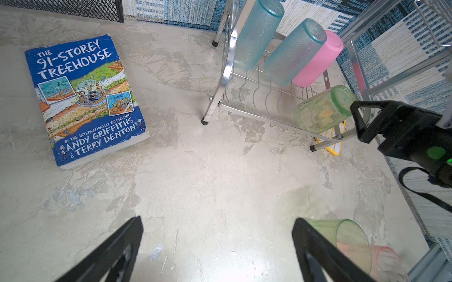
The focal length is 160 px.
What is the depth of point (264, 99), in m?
0.44
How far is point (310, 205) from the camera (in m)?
0.38
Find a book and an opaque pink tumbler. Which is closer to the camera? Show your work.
Book: at (88, 105), depth ~ 25.8 cm
Opaque pink tumbler: at (332, 48), depth ~ 33.0 cm
Depths: 25.8 < 33.0
Closer to the camera: book
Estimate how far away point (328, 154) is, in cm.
45.1
